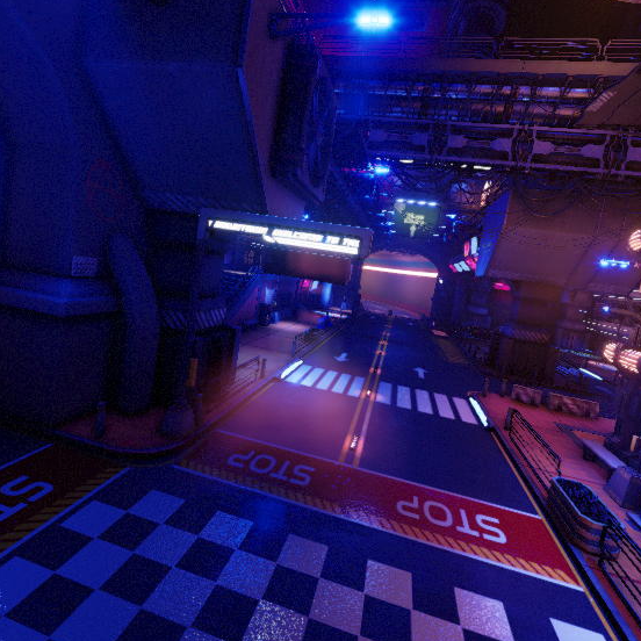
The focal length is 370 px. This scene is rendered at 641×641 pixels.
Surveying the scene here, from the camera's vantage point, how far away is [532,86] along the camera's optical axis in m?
20.7

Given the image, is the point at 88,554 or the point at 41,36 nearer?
the point at 88,554

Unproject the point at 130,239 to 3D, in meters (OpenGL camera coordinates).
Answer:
(-6.84, 2.93, -13.09)

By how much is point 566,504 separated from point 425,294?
213 ft

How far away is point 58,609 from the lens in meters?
6.29

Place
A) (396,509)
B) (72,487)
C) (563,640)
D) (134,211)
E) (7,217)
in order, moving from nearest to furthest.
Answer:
(563,640), (72,487), (396,509), (7,217), (134,211)

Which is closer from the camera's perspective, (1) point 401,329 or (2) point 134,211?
(2) point 134,211

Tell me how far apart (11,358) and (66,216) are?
4672 millimetres

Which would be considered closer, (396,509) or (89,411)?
(396,509)

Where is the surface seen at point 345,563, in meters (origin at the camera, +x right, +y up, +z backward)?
(0.52, -5.19, -8.29)

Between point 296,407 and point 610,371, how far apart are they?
39.0m

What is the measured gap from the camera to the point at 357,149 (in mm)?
19113

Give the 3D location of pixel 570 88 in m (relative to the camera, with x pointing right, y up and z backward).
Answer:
(14.02, 13.04, -20.43)

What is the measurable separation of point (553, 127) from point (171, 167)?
23.1 meters

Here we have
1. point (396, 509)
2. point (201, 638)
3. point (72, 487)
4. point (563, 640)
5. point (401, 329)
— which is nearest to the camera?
point (201, 638)

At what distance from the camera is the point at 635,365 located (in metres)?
13.6

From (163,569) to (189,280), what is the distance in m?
9.59

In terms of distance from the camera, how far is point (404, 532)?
9.62m

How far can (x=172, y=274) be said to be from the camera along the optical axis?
14.4m

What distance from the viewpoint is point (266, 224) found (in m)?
10.8

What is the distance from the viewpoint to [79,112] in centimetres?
1028

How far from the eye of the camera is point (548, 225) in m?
25.6

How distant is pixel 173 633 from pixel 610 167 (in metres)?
28.7
